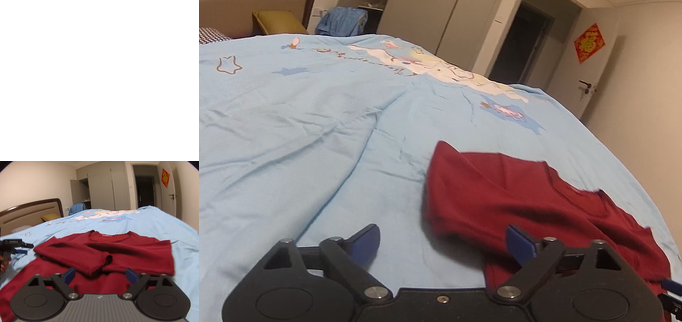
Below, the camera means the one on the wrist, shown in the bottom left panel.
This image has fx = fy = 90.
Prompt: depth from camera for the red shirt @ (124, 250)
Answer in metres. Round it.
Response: 0.24 m

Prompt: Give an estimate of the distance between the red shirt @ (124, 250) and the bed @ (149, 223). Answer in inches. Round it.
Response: 15 in

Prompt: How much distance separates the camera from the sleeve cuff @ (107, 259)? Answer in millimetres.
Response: 219 mm

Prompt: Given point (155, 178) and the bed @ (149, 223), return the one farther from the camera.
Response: Point (155, 178)

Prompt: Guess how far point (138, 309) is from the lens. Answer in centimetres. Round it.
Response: 5 cm

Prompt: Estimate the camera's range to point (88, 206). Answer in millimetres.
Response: 3080 mm

